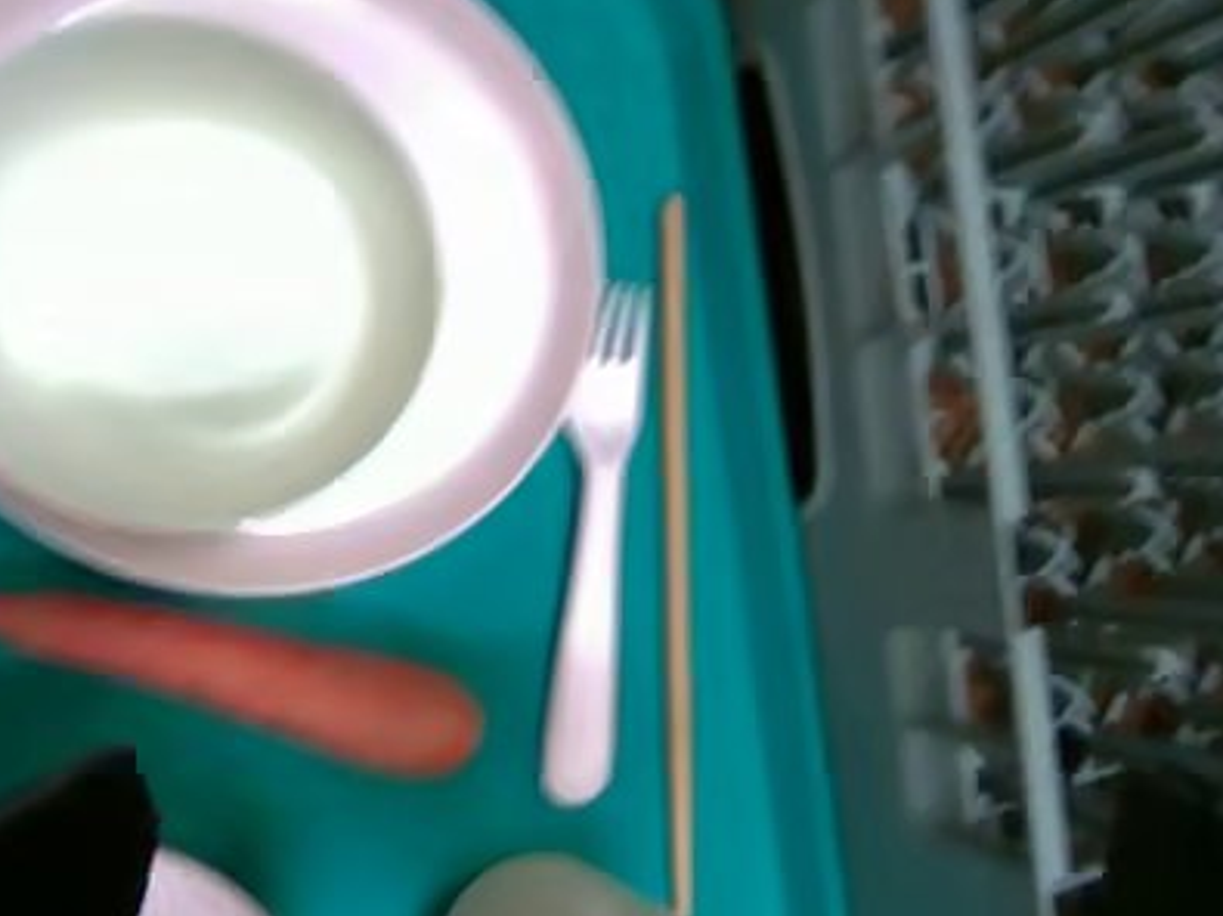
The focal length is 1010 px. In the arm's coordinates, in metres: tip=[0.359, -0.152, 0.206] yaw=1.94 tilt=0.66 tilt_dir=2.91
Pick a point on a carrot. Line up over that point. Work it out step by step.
Carrot: pixel (373, 707)
Going straight down, the gripper lands at: (336, 606)
Gap right in the picture: about 0.007 m
Gap up in the picture: about -0.024 m
Picture right, in the arm's axes = (cos(yaw), sin(yaw)) = (cos(1.94), sin(1.94)) = (-0.361, 0.933)
Picture up, in the arm's axes = (-sin(yaw), cos(yaw)) = (-0.933, -0.361)
Move = gap right * picture right + gap up * picture up = 0.007 * (-0.361, 0.933) + (-0.024) * (-0.933, -0.361) = (0.020, 0.015) m
Goal = tip + move = (0.359, -0.152) + (0.020, 0.015) = (0.379, -0.137) m
Distance to move = sqrt(0.020^2 + 0.015^2) = 0.025 m
Lined up already (within 0.02 m)? 0.025 >= 0.02, so no
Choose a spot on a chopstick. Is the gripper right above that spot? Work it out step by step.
Chopstick: pixel (676, 205)
Going straight down, the gripper lands at: (336, 606)
Gap right in the picture: about 0.103 m
Gap up in the picture: about 0.128 m
Picture right, in the arm's axes = (cos(yaw), sin(yaw)) = (cos(1.94), sin(1.94)) = (-0.361, 0.933)
Picture up, in the arm's axes = (-sin(yaw), cos(yaw)) = (-0.933, -0.361)
Move = gap right * picture right + gap up * picture up = 0.103 * (-0.361, 0.933) + 0.128 * (-0.933, -0.361) = (-0.157, 0.050) m
Goal = tip + move = (0.359, -0.152) + (-0.157, 0.050) = (0.202, -0.102) m
Distance to move = sqrt((-0.157)^2 + 0.050^2) = 0.165 m
Lined up (within 0.02 m)? 0.165 >= 0.02, so no
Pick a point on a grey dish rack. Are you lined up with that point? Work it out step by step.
Grey dish rack: pixel (1193, 146)
Going straight down, the gripper lands at: (336, 606)
Gap right in the picture: about 0.246 m
Gap up in the picture: about 0.144 m
Picture right, in the arm's axes = (cos(yaw), sin(yaw)) = (cos(1.94), sin(1.94)) = (-0.361, 0.933)
Picture up, in the arm's axes = (-sin(yaw), cos(yaw)) = (-0.933, -0.361)
Move = gap right * picture right + gap up * picture up = 0.246 * (-0.361, 0.933) + 0.144 * (-0.933, -0.361) = (-0.223, 0.178) m
Goal = tip + move = (0.359, -0.152) + (-0.223, 0.178) = (0.136, 0.026) m
Distance to move = sqrt((-0.223)^2 + 0.178^2) = 0.285 m
Lined up (within 0.02 m)? 0.285 >= 0.02, so no
